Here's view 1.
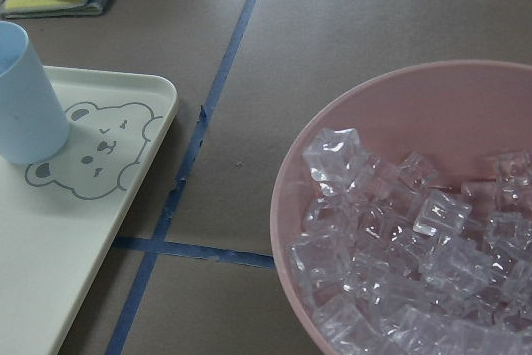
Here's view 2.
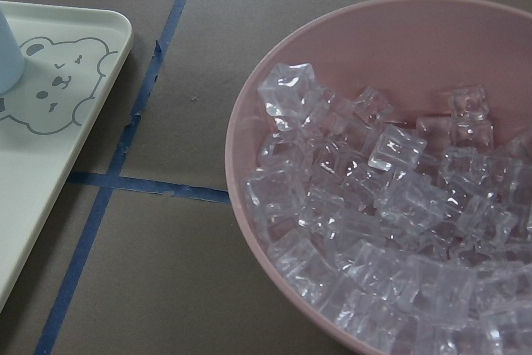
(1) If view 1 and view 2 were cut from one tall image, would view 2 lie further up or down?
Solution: down
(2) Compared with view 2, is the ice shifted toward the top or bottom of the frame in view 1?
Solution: bottom
